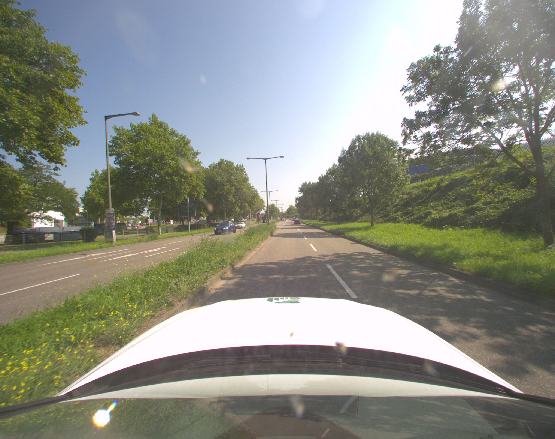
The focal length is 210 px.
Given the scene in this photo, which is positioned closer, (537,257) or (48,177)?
(537,257)

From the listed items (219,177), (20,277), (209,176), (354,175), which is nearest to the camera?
(20,277)

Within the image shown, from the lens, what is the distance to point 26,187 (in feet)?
40.9

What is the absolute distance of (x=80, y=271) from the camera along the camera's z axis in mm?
7060

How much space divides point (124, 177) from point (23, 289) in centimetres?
1913

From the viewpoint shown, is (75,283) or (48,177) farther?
(48,177)

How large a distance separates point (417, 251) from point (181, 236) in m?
23.8

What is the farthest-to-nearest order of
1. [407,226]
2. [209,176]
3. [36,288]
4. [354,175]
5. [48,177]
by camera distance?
1. [209,176]
2. [48,177]
3. [354,175]
4. [407,226]
5. [36,288]

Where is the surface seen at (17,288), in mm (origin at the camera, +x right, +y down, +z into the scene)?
(-6698, 1762, 5260)

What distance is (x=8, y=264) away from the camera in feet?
30.9

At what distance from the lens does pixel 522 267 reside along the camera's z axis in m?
4.83

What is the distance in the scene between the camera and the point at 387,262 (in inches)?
275

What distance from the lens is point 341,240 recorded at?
14.2 meters

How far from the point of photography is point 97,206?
4042 cm

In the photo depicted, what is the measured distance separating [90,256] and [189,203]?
64.8 feet

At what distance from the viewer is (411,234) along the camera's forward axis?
38.8ft

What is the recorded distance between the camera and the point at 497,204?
12288mm

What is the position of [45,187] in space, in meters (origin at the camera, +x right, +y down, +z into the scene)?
(-26.81, -3.42, 23.61)

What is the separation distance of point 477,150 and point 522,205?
5603 mm

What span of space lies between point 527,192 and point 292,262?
13.6 m

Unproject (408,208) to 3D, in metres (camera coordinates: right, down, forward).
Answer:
(14.47, -1.14, 23.69)

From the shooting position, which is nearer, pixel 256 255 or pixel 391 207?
pixel 256 255

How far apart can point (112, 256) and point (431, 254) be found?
548 inches
